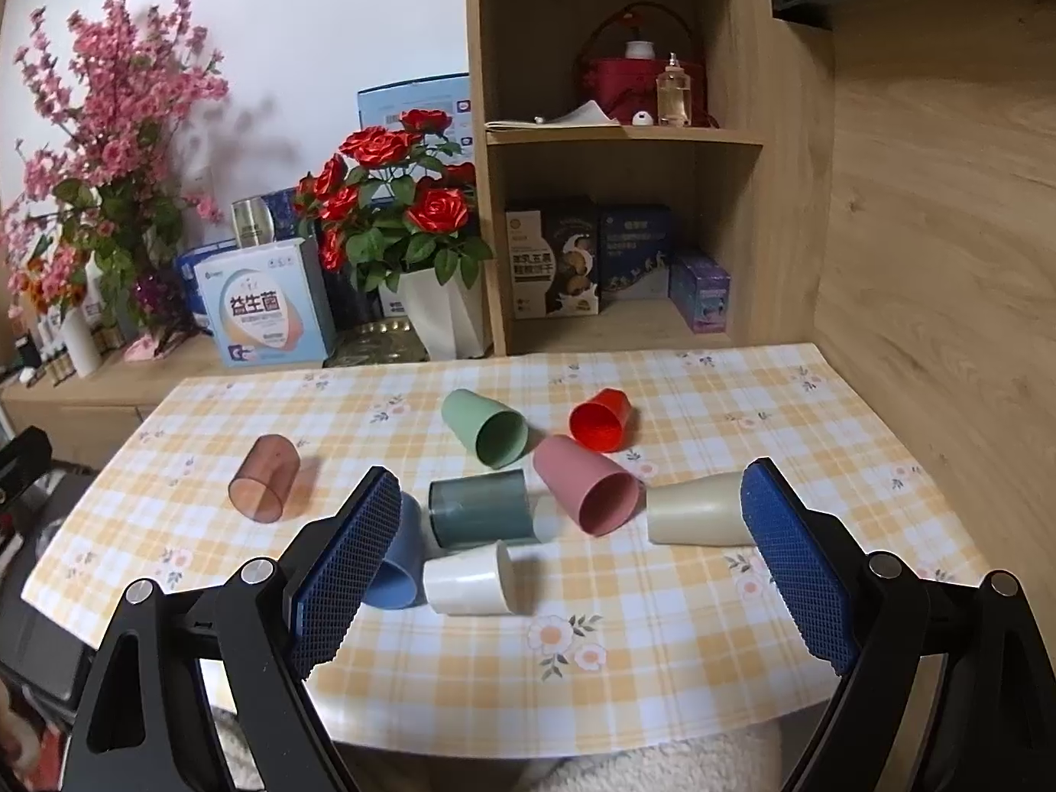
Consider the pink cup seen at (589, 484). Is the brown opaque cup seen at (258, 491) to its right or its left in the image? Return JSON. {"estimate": "left"}
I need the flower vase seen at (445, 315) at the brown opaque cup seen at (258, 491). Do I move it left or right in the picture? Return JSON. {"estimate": "left"}
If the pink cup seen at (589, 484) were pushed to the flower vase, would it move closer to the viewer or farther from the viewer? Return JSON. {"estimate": "farther"}
